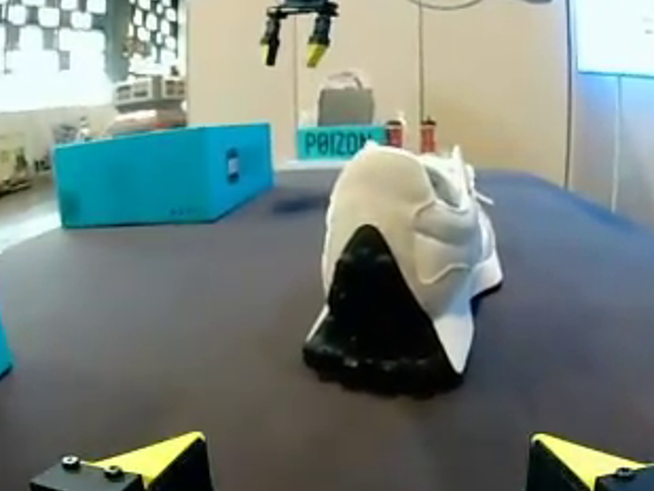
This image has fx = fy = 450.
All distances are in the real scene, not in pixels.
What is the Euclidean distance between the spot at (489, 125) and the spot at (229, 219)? Approx. 1966 millimetres.
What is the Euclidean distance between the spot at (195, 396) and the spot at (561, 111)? Approx. 2387 millimetres.
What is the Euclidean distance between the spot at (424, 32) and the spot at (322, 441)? Approx. 2455 millimetres.
